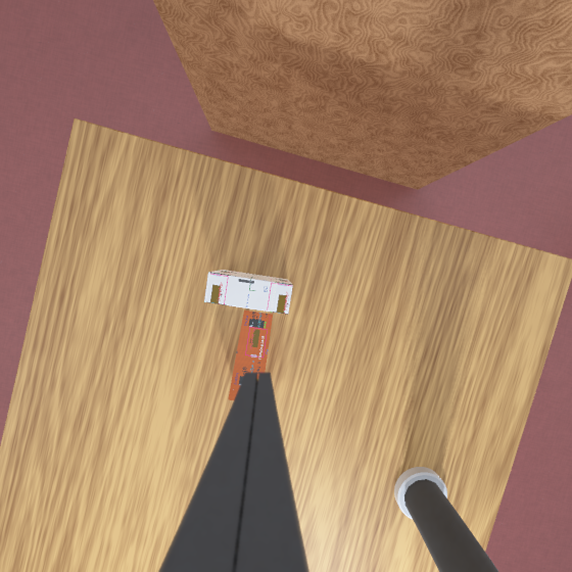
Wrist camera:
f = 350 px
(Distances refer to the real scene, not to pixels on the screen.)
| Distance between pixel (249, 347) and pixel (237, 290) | 14.7 cm |
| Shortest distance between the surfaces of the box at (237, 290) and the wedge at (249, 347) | 2.3 cm |
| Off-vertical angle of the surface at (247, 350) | 59 deg |
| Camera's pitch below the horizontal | 85 deg |
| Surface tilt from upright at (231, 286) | 90 deg |
